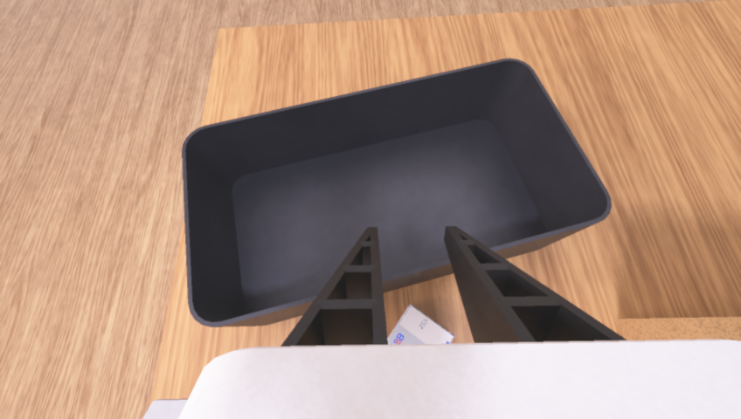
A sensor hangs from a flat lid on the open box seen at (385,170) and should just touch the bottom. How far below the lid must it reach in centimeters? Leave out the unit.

7

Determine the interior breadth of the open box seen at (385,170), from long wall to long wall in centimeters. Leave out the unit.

12

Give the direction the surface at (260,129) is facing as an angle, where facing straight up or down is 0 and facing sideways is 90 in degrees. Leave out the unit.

90

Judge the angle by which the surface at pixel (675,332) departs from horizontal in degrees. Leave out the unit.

90

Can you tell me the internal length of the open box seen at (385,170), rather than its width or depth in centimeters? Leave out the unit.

24

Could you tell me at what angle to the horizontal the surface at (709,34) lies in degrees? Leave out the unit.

0

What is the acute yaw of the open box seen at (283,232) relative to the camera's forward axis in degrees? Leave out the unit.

78

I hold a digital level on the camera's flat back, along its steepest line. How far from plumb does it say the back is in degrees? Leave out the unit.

69

